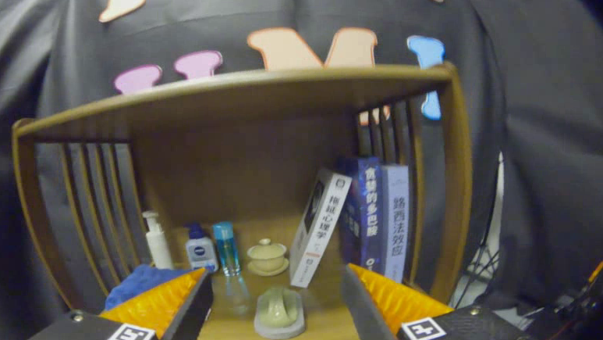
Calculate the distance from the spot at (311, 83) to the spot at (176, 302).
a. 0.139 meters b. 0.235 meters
b

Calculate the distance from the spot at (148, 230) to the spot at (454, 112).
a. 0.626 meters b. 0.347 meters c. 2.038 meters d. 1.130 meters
a

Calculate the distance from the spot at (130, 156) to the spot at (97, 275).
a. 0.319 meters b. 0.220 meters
a

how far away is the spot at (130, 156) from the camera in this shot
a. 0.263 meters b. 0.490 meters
b

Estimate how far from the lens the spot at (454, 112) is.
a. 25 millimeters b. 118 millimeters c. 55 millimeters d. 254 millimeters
d

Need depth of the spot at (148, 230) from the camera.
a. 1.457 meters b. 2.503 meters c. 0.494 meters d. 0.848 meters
c

